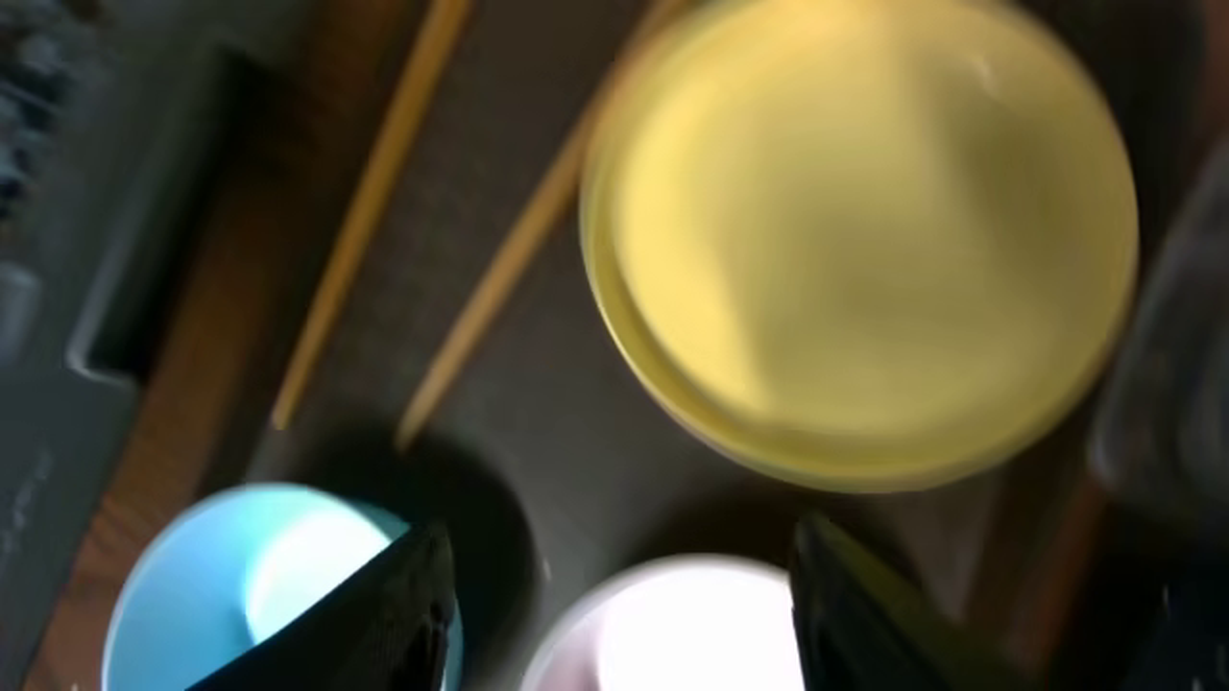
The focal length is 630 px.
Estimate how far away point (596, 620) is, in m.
0.192
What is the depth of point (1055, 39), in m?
0.231
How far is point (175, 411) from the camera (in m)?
0.267
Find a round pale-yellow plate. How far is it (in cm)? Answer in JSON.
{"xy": [865, 242], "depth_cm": 23.2}
